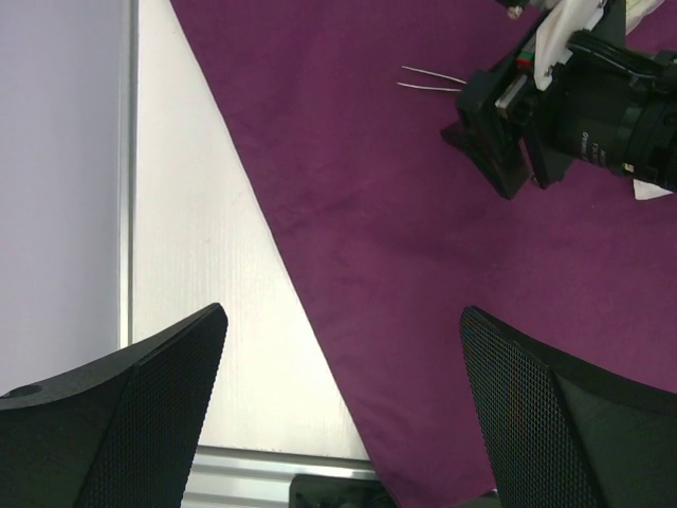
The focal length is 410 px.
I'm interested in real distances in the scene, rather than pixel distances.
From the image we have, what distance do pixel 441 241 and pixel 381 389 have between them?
145mm

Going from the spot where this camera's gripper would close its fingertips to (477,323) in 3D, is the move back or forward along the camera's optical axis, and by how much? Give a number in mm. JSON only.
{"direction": "back", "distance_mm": 18}

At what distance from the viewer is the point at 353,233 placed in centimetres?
37.0

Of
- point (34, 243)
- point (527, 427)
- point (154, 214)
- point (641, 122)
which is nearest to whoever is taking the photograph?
point (527, 427)

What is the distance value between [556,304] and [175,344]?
344 millimetres

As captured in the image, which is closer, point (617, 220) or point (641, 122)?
point (641, 122)

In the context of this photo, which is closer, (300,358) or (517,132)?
(517,132)

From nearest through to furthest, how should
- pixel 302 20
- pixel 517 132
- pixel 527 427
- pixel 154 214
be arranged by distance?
pixel 527 427 → pixel 517 132 → pixel 302 20 → pixel 154 214

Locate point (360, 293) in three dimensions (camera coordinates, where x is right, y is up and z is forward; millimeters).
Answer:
(13, -33, 373)

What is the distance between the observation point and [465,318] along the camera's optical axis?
0.475 ft

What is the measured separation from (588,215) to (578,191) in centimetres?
2.3

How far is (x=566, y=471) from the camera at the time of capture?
0.08 m

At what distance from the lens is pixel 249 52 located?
0.37 metres

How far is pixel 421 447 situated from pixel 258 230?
0.25 metres

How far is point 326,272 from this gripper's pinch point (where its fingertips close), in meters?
0.23

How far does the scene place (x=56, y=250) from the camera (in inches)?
13.89

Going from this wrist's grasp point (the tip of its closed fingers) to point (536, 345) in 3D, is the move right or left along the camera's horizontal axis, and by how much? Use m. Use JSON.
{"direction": "right", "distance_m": 0.049}

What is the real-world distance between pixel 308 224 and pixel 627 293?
11.25 inches

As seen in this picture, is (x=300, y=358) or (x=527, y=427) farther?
(x=300, y=358)

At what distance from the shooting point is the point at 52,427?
62 millimetres

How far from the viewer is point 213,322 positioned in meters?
0.14

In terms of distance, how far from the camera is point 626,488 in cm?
6.4

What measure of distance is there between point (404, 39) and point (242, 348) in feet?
1.03

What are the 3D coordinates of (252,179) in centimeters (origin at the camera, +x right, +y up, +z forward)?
(-8.5, 7.0, 37.4)

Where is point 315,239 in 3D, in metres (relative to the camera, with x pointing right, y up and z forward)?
(-0.027, 0.016, 0.373)

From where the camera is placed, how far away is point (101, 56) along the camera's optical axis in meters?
0.38

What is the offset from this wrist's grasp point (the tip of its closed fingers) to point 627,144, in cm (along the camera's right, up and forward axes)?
(13.3, 7.3, 4.1)
